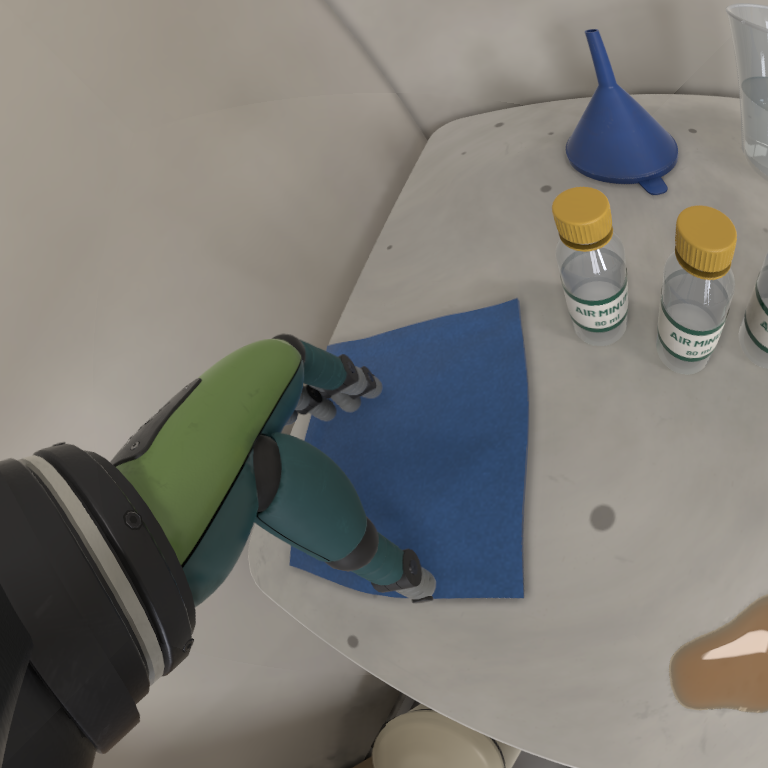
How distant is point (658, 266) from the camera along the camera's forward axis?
201mm

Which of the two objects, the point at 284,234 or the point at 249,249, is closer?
the point at 249,249

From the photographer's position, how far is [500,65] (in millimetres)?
331

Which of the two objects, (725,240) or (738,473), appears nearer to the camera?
(725,240)

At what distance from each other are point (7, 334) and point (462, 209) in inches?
15.85

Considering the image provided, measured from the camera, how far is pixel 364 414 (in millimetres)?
285

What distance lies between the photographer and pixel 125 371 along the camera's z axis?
239mm

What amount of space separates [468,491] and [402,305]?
17.3cm

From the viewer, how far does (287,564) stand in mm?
268

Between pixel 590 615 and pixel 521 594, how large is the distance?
0.136 ft

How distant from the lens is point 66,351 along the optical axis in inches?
7.84

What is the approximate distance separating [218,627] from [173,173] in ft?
1.478

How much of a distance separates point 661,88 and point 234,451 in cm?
54.9

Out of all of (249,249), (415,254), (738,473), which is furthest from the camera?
(415,254)

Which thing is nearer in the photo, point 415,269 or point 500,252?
point 500,252

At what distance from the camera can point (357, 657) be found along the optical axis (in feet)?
0.667

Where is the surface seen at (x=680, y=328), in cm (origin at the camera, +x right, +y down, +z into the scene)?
(14.4, -2.7, 13.8)

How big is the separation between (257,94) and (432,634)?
475mm

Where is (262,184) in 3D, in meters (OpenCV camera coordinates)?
(-0.117, -0.191, 0.307)

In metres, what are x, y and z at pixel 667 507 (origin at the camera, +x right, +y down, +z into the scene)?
(0.151, 0.066, 0.149)

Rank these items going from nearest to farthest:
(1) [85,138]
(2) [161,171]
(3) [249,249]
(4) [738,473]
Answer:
(4) [738,473] → (1) [85,138] → (2) [161,171] → (3) [249,249]

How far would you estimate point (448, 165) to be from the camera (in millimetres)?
378

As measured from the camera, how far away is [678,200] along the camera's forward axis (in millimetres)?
205
